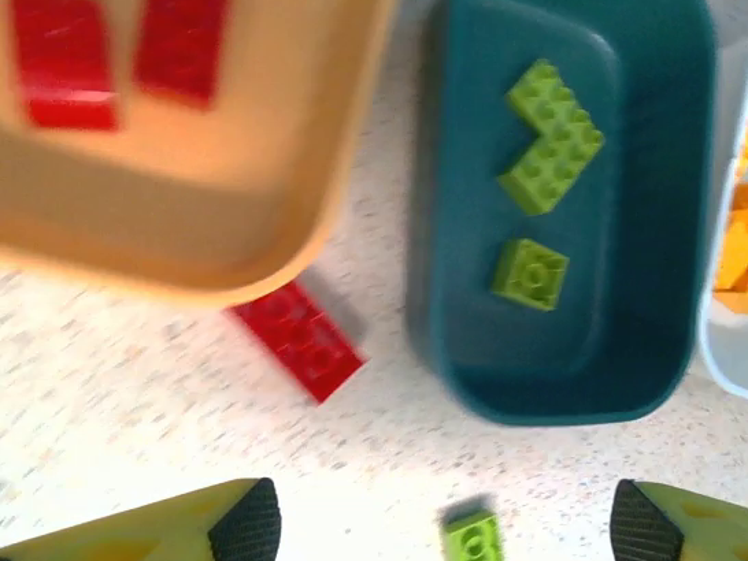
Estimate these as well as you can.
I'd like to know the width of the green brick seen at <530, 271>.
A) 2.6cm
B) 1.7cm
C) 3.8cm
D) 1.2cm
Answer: C
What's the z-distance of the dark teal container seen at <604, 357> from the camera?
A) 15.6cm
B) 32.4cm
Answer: B
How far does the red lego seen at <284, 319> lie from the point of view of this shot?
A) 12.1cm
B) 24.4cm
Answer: B
